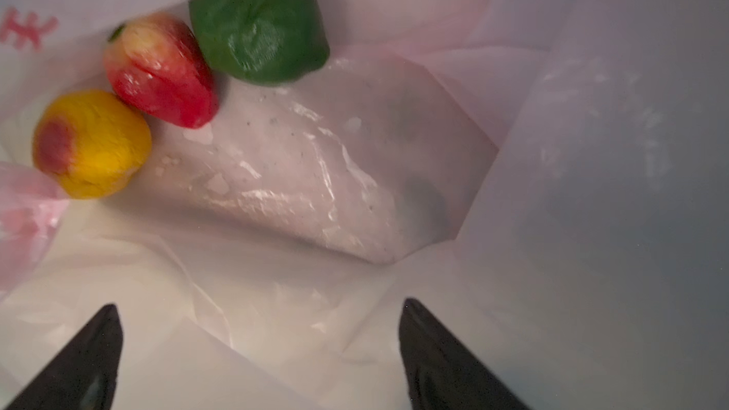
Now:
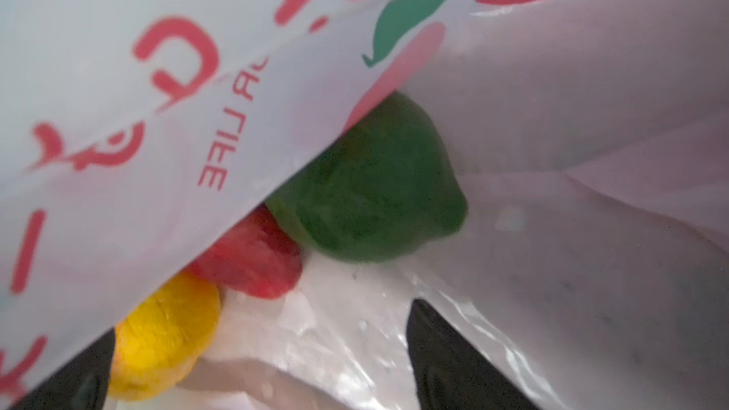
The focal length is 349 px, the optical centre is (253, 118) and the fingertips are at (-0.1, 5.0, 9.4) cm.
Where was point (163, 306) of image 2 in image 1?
[115, 124]
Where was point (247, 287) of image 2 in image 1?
[177, 117]
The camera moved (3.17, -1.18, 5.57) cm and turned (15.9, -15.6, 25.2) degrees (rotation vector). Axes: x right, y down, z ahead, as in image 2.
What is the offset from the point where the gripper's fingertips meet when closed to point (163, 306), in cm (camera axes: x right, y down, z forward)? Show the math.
In image 1: (115, 124)
Lens distortion: small, but non-square pixels can throw off triangulation
Estimated depth ≈ 15.8 cm
Right of the camera ≈ -4.1 cm
Down from the camera ≈ 7.9 cm
Offset = (right, down, depth) − fingertips = (-4.1, 7.9, 15.8) − (-0.1, 5.0, 9.4) = (-4.0, 2.9, 6.4) cm
If I closed now, would that point be between the fingertips? no
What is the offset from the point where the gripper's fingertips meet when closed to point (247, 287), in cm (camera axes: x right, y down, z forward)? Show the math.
In image 1: (177, 117)
Lens distortion: small, but non-square pixels can throw off triangulation
Estimated depth ≈ 15.8 cm
Right of the camera ≈ -0.3 cm
Down from the camera ≈ 7.1 cm
Offset = (right, down, depth) − fingertips = (-0.3, 7.1, 15.8) − (-0.1, 5.0, 9.4) = (-0.2, 2.1, 6.4) cm
If I closed now, would that point be between the fingertips? no
